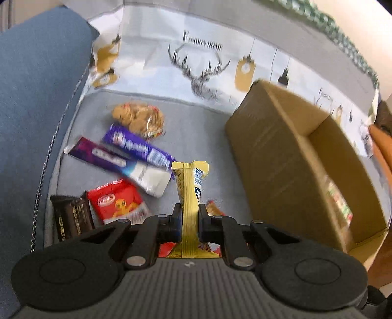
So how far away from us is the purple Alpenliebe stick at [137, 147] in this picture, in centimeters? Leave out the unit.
24.6
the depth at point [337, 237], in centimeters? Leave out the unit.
13.2
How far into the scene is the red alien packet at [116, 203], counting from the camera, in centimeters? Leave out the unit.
20.6
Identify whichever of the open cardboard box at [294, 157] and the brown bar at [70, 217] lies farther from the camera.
open cardboard box
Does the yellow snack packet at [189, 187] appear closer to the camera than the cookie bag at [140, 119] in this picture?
Yes.
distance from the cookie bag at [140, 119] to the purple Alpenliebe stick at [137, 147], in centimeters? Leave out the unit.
4.3
